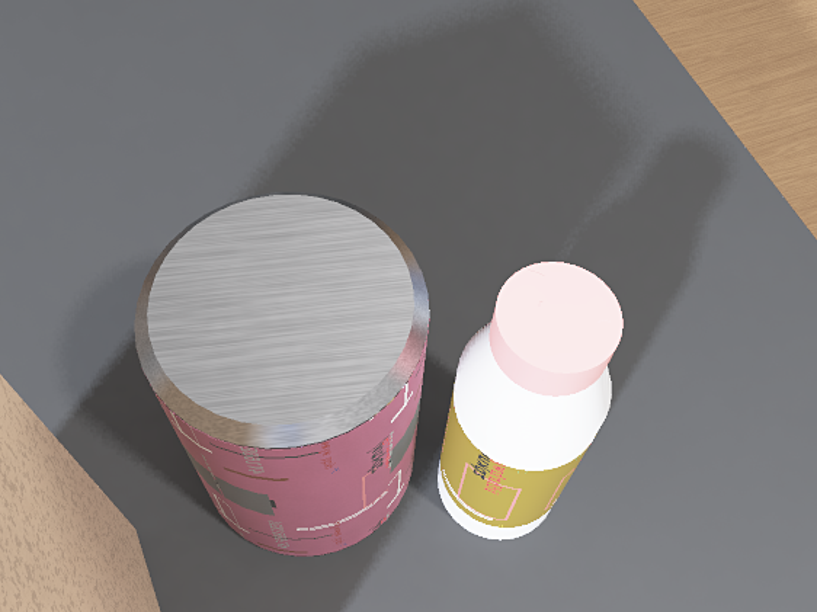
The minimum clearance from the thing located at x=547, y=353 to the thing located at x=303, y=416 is 0.9 cm.
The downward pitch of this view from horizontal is 60 degrees.
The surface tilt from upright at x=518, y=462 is 0 degrees.
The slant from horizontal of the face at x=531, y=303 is 0 degrees.
